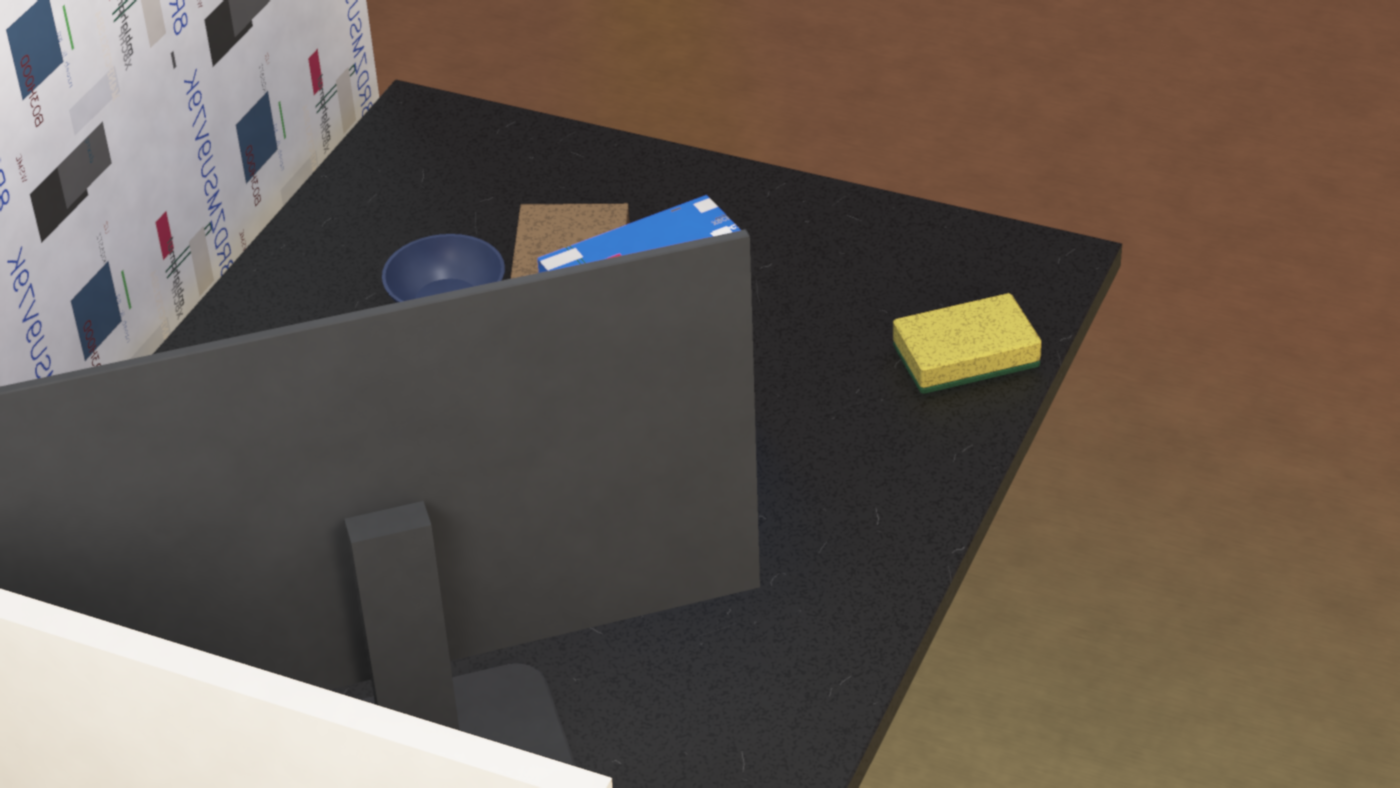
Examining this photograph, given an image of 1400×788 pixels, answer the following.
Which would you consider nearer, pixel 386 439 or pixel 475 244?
pixel 386 439

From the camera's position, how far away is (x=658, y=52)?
12.840ft

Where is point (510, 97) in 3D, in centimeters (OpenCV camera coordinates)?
(-26.6, -41.5, 384.2)

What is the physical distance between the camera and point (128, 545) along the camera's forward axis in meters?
1.821

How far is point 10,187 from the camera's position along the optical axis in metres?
2.225

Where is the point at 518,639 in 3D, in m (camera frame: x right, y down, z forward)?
(-0.131, 0.178, 1.984)

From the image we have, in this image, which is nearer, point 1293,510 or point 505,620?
point 505,620

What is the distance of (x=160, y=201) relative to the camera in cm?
244.7

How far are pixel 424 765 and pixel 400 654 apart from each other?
0.408 metres

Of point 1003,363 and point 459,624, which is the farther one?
point 1003,363

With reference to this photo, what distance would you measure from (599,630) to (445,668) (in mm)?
241

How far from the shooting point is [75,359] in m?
2.378

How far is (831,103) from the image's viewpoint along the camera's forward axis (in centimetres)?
380.4

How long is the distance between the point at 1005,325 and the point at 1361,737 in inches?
31.27

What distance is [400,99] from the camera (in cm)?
272.4

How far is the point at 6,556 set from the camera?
1.797 meters

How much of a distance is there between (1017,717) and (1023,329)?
0.690 m
